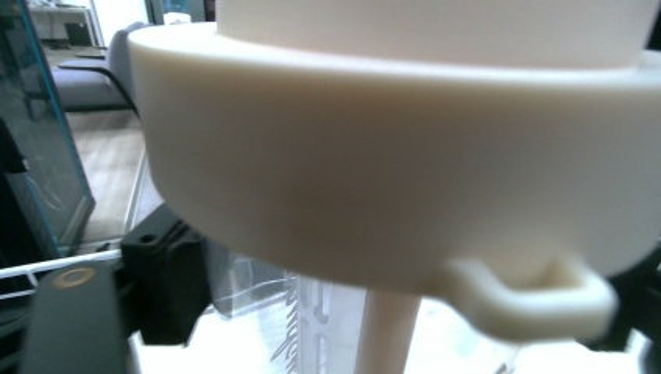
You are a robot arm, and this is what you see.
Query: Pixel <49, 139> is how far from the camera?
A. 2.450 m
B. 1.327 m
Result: B. 1.327 m
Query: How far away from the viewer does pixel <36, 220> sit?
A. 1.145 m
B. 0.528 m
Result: A. 1.145 m
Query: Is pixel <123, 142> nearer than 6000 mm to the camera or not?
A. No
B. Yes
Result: B. Yes
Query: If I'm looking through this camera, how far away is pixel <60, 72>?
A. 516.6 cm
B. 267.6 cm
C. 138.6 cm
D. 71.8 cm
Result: B. 267.6 cm
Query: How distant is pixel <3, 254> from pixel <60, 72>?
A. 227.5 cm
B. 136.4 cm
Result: A. 227.5 cm
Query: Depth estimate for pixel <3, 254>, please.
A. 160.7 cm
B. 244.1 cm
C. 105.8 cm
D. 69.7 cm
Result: C. 105.8 cm
